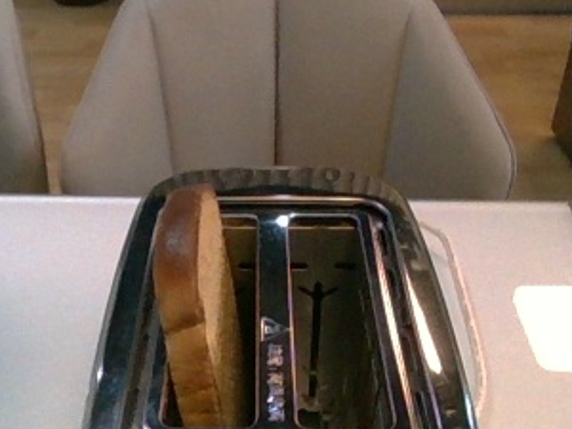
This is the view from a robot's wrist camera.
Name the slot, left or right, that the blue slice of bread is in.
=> Left, but the bread is brown, not blue.
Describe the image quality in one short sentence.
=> The image is somewhat grainy and soft, with bright reflections on shiny surfaces.
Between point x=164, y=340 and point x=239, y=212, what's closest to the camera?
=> Point x=164, y=340.
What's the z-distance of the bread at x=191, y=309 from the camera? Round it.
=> Approximately 31 centimeters.
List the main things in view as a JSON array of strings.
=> ["toaster", "slice of bread", "table", "chairs", "floor"]
